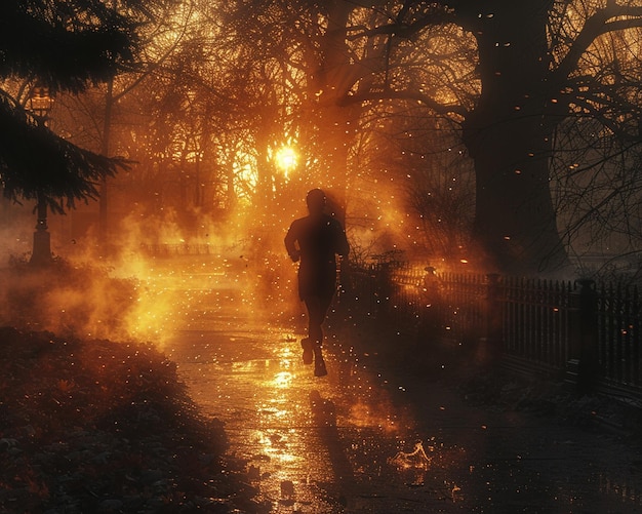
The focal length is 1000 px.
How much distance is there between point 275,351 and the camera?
15.0 m

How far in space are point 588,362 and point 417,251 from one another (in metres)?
13.5

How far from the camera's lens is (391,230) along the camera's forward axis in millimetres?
31453

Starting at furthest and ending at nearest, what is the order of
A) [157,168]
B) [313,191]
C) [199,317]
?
[157,168], [199,317], [313,191]

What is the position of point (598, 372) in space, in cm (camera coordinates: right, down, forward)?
(278, 116, 1004)

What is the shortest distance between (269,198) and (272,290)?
12.5 feet

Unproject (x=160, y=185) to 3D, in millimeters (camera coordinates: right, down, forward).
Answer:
(-11621, -5198, 72438)

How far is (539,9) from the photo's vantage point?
12.3 m

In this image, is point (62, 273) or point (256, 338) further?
point (62, 273)

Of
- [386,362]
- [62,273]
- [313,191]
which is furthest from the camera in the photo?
[62,273]

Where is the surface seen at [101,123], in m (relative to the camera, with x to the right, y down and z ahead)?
(-10.27, -6.23, 46.72)

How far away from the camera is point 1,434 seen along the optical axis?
686 cm

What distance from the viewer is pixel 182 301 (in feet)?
85.8

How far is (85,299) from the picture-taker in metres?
24.0

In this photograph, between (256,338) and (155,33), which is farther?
(155,33)

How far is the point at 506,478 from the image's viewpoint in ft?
23.0

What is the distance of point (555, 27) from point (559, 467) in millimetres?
7126

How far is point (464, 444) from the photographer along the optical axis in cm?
822

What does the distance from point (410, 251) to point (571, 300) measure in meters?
13.6

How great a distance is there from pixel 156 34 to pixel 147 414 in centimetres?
2519

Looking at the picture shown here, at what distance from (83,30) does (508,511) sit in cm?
999

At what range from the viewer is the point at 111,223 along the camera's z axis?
7762 cm

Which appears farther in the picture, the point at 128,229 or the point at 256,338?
the point at 128,229
